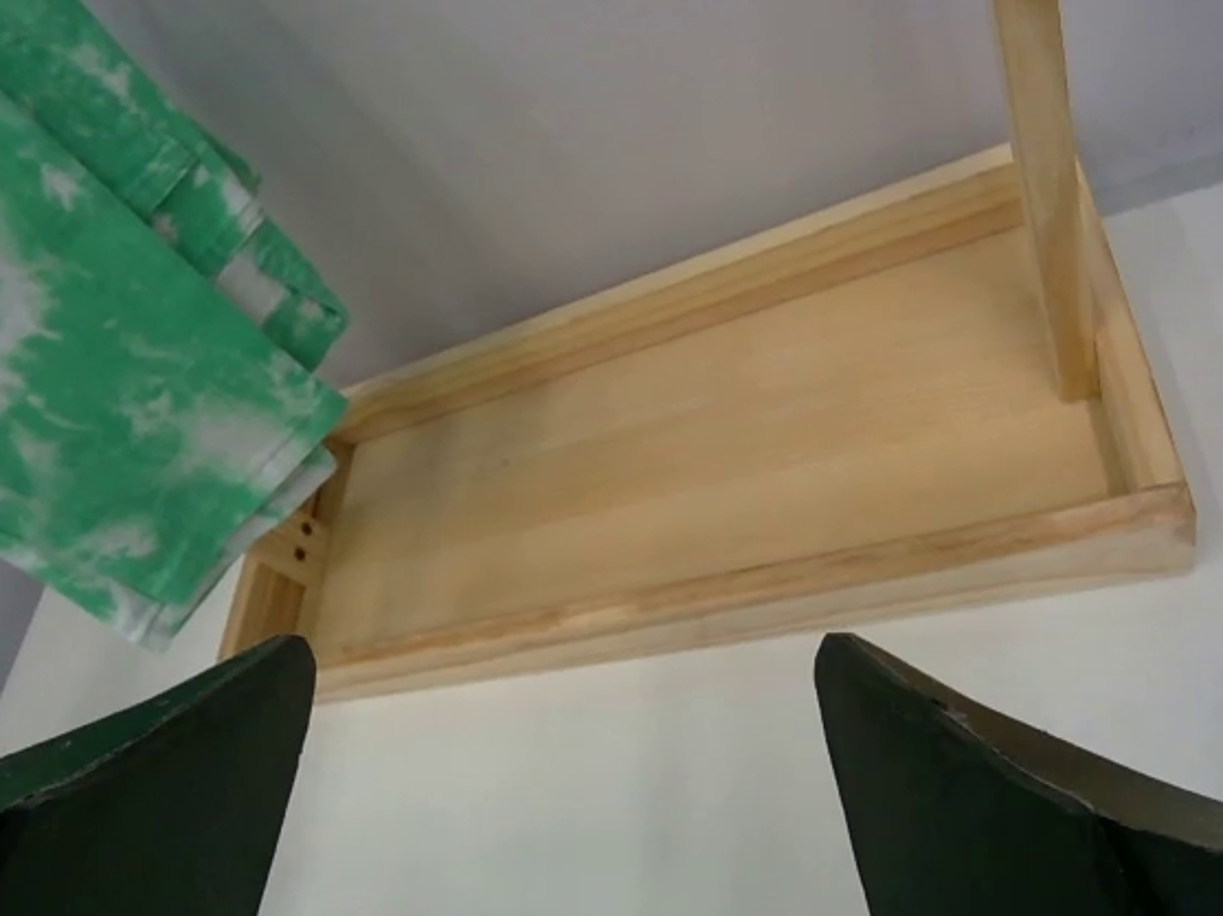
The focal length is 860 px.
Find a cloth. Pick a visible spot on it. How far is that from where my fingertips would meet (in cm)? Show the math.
Where the fingertips would meet: pixel (562, 652), depth ≈ 14.9 cm
Cloth: pixel (104, 328), depth ≈ 38.1 cm
Ahead = object depth - fingertip depth = 38.1 - 14.9 = 23.2 cm
Right of the fingertips ≈ -21.0 cm
Down from the fingertips ≈ -11.2 cm
Total distance = √(ahead² + right² + down²) = √(23.2² + (-21.0)² + (-11.2)²) = 33.2 cm
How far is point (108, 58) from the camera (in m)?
0.38
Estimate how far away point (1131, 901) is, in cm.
6.7
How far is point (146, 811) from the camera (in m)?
0.09
